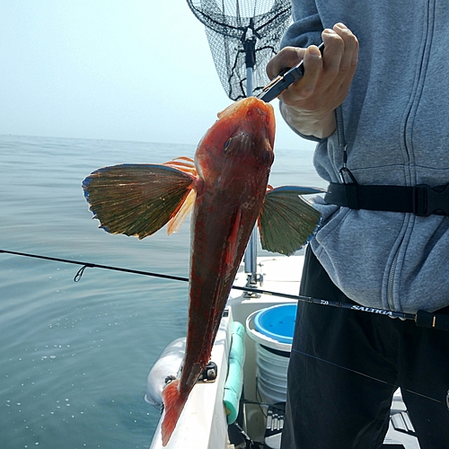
What's the span of the white bucket at (272, 348) along its longest direction? Answer: about 0.3 metres
How big is the fish at (215, 221) along its longest side? Answer: about 0.5 metres
Now find how far the white bucket at (272, 348) is from the fish at (215, 221). Answer: about 1.2 metres
